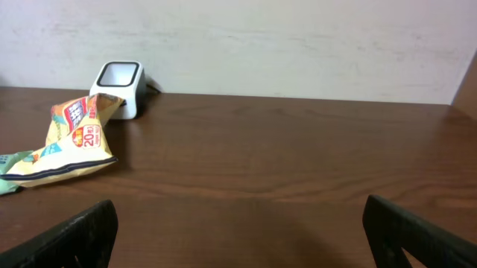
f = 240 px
side-to-side offset of the yellow snack bag at <75, 155> from fingertips 205 mm to the left
